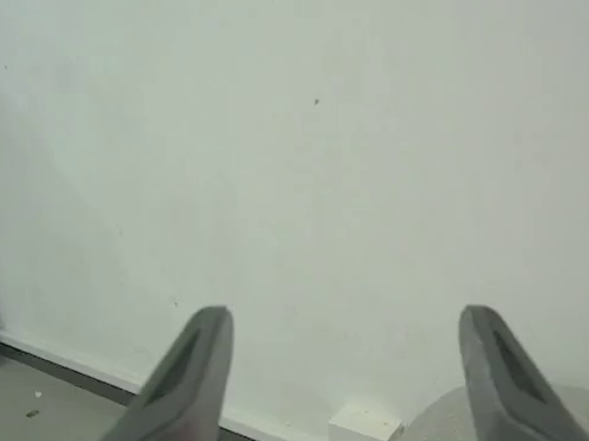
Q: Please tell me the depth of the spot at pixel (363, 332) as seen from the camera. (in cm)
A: 71.9 centimeters
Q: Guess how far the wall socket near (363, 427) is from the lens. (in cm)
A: 75.3 centimeters
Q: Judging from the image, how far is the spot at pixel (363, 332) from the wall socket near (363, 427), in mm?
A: 141 millimeters
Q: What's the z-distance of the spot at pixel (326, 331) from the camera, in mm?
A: 750 millimeters
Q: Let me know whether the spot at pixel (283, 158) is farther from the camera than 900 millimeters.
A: no
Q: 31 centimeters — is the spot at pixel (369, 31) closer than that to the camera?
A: no
